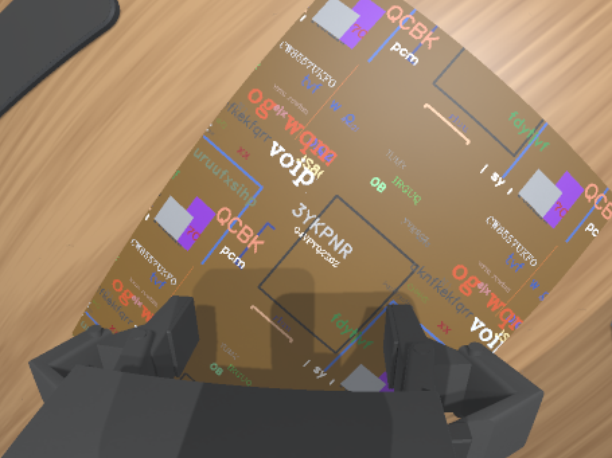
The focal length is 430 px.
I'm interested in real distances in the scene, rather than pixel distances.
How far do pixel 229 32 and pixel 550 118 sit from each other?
0.159 metres

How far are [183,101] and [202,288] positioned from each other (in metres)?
0.092

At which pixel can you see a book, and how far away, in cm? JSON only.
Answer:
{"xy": [357, 206], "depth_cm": 16.2}

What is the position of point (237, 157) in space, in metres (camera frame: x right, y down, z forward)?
(-0.027, -0.028, 0.168)

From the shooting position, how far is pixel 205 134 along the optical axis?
169 millimetres

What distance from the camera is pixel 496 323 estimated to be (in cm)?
15.8

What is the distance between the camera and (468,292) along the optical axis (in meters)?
0.158

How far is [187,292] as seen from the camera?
0.587 ft

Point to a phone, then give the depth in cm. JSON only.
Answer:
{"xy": [28, 46], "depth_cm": 20.5}

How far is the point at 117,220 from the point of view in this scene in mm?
214

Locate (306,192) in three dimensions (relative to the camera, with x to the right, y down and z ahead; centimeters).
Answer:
(0.0, -1.4, 16.5)

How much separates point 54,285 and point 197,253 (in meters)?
0.122

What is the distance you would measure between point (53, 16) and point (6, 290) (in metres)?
0.177

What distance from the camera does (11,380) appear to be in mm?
249

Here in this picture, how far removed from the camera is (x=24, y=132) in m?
0.221

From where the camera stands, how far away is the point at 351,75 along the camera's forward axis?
156mm
